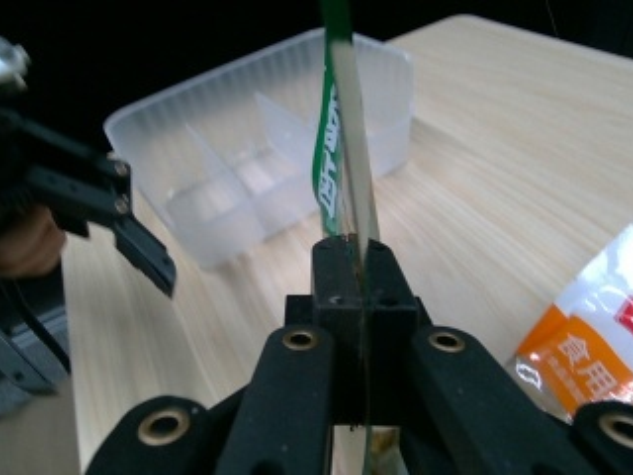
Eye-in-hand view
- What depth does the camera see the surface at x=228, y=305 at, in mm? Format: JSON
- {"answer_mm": 314}
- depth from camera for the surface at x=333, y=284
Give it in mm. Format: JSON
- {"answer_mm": 84}
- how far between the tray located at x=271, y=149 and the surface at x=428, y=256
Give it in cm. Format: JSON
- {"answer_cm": 21.5}
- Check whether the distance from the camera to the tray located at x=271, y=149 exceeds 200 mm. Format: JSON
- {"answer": true}
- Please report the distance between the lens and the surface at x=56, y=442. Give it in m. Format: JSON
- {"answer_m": 0.350}
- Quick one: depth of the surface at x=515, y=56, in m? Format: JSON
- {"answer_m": 0.513}
